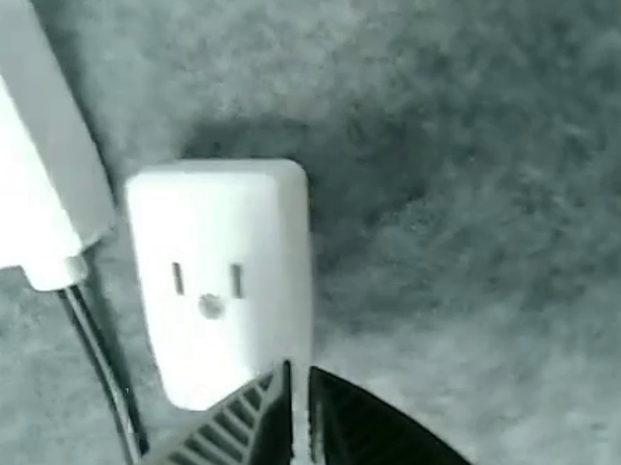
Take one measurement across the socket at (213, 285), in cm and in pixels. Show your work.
Actual size: about 3.9 cm
Opposite edges: (141, 289), (312, 281)
Size in the image = sqrt((312 - 141)^2 + (289 - 281)^2) = 171 px
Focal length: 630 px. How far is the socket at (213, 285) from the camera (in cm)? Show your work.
Depth = focal length * actual size / size in the image = 630 * 3.9 / 171 = 14.4 cm
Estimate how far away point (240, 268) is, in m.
0.137
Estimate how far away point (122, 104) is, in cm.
14.8
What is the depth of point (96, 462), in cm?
20.0
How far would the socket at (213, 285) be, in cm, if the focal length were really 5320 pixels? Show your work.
Depth = focal length * actual size / size in the image = 5320 * 3.9 / 171 = 121.3 cm
